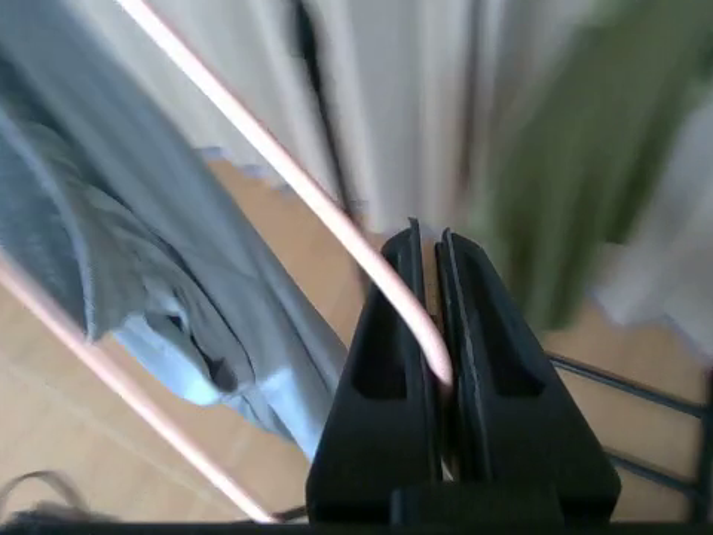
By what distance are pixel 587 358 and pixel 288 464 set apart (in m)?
0.69

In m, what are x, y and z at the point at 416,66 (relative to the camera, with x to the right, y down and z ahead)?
(0.096, -0.316, 0.749)

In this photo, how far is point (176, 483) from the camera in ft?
3.65

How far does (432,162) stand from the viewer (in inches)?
37.65

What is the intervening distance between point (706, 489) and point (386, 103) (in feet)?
3.15

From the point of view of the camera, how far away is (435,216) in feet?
3.70

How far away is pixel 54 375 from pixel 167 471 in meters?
0.41

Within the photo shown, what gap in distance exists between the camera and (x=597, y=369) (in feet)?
3.30

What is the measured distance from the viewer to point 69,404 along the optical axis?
123.9cm

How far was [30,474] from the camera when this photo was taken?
3.895 feet

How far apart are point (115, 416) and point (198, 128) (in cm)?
74.0

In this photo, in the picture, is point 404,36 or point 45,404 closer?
point 404,36

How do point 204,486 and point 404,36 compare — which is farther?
point 204,486

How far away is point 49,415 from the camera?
1238 millimetres

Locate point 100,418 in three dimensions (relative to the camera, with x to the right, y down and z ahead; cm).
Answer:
(-61.3, 36.4, 120.8)

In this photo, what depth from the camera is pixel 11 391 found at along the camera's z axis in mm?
1284

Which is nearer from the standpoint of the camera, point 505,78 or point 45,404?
point 505,78

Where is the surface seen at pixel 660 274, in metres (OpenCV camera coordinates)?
(0.648, 0.014, 0.974)

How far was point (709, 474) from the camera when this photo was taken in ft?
2.93

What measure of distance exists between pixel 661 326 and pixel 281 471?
898 mm

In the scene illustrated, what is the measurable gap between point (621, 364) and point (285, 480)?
2.515 feet
